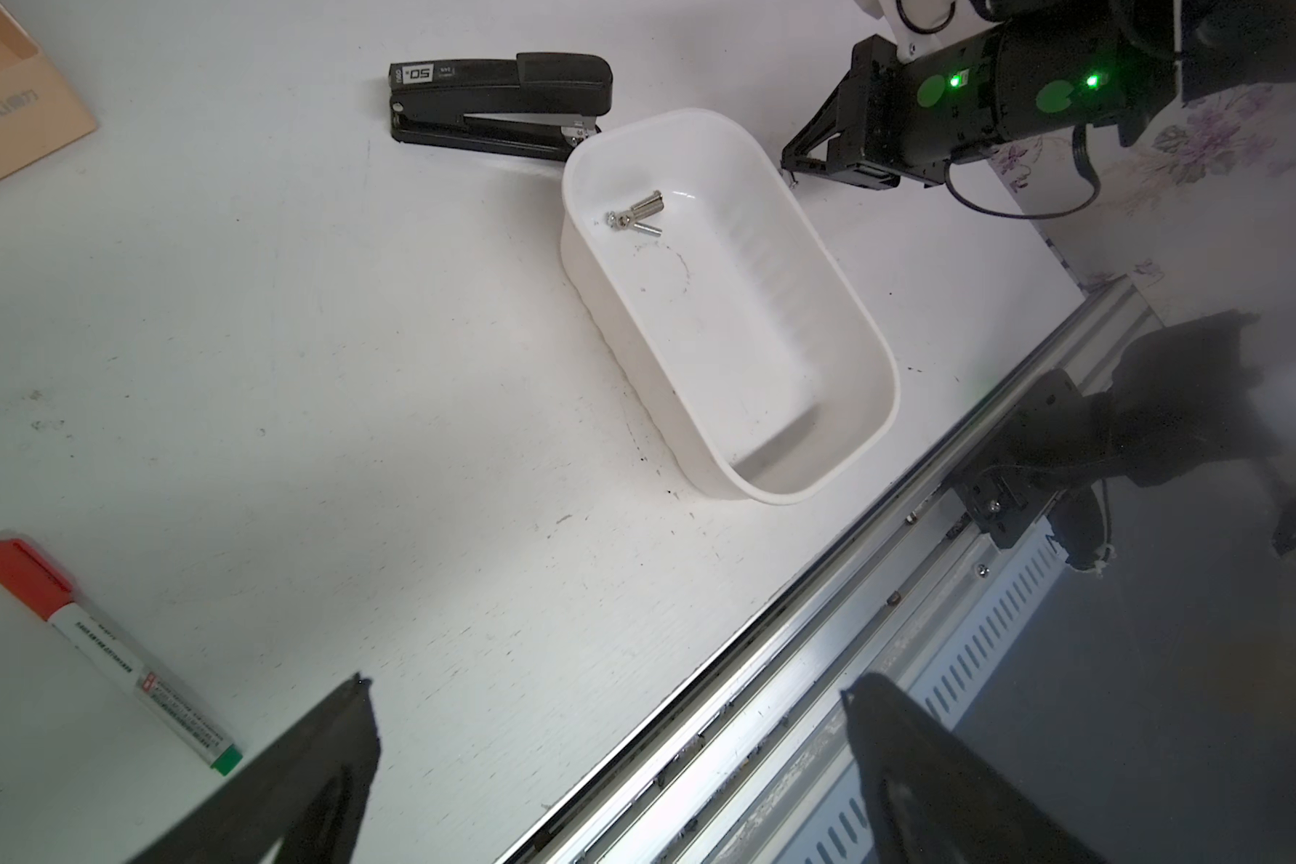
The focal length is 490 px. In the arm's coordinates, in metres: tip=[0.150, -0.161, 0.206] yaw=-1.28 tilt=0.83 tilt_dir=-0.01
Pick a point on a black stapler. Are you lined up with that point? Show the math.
Black stapler: pixel (526, 105)
Going straight down, the gripper lands at: (510, 630)
Offset right in the image ≈ -0.014 m (measured parallel to the ground, though from here the point appears right of the landing spot)
Offset up in the image ≈ 0.312 m
Image right, in the arm's axes = (cos(yaw), sin(yaw)) = (cos(-1.28), sin(-1.28)) = (0.287, -0.958)
Image up, in the arm's axes = (-sin(yaw), cos(yaw)) = (0.958, 0.287)
Move = offset right × image right + offset up × image up = -0.014 × (0.287, -0.958) + 0.312 × (0.958, 0.287) = (0.295, 0.103) m
New position = tip + move = (0.150, -0.161) + (0.295, 0.103) = (0.445, -0.058) m
Length of the move = √(0.295² + 0.103²) = 0.312 m
Lined up (within 0.02 m)? 0.312 ≥ 0.02, so no
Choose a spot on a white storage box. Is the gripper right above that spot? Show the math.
White storage box: pixel (735, 323)
Going straight down, the gripper lands at: (510, 630)
Offset right in the image ≈ 0.157 m
Offset up in the image ≈ 0.203 m
Image right, in the arm's axes = (cos(yaw), sin(yaw)) = (cos(-1.28), sin(-1.28)) = (0.287, -0.958)
Image up, in the arm's axes = (-sin(yaw), cos(yaw)) = (0.958, 0.287)
Move = offset right × image right + offset up × image up = 0.157 × (0.287, -0.958) + 0.203 × (0.958, 0.287) = (0.240, -0.092) m
New position = tip + move = (0.150, -0.161) + (0.240, -0.092) = (0.390, -0.253) m
Length of the move = √(0.240² + (-0.092)²) = 0.257 m
Lined up (within 0.02 m)? 0.257 ≥ 0.02, so no
